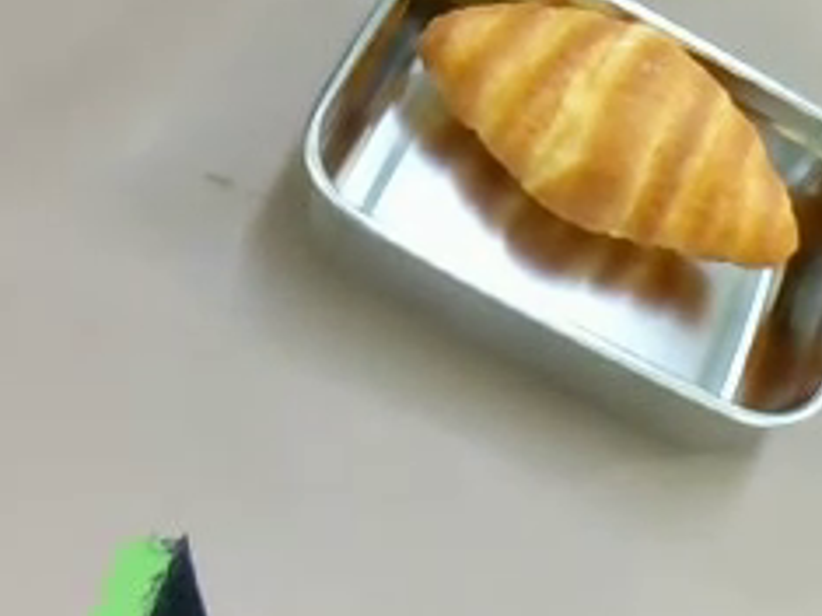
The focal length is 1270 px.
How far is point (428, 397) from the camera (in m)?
0.408
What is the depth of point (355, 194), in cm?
43.4
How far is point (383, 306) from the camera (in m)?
0.418
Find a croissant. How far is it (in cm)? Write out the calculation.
Pixel: (610, 124)
Opposite edges: (437, 83), (770, 166)
Size in the image = sqrt((770 - 437)**2 + (166 - 83)**2) = 343 px
Physical size ~ 11.9 cm
Depth = focal length * physical size / size in the image = 1270 * 11.9 / 343 = 44.1 cm
